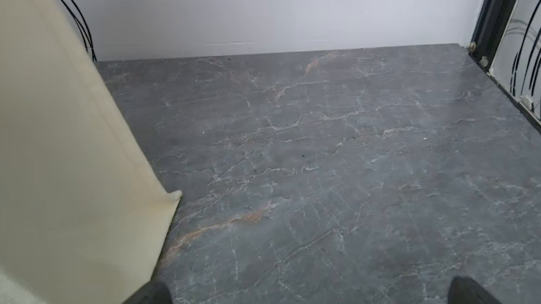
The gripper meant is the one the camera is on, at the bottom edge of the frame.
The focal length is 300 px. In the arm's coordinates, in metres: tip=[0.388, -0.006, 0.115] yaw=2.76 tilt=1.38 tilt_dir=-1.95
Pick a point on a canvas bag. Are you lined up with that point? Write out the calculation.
Canvas bag: at (6, 113)
Where the gripper would land if lowered vertically: below the picture
Gap right in the picture ~ -0.132 m
Gap up in the picture ~ 0.061 m
Picture right, in the arm's axes = (cos(yaw), sin(yaw)) = (cos(2.76), sin(2.76)) = (-0.928, 0.372)
Picture up, in the arm's axes = (-sin(yaw), cos(yaw)) = (-0.372, -0.928)
Move = gap right * picture right + gap up * picture up = -0.132 * (-0.928, 0.372) + 0.061 * (-0.372, -0.928) = (0.100, -0.106) m
Target = tip + move = (0.388, -0.006) + (0.100, -0.106) = (0.488, -0.112) m
Length of the move = sqrt(0.100**2 + (-0.106)**2) = 0.146 m
Lined up (within 0.02 m)? 0.146 >= 0.02, so no
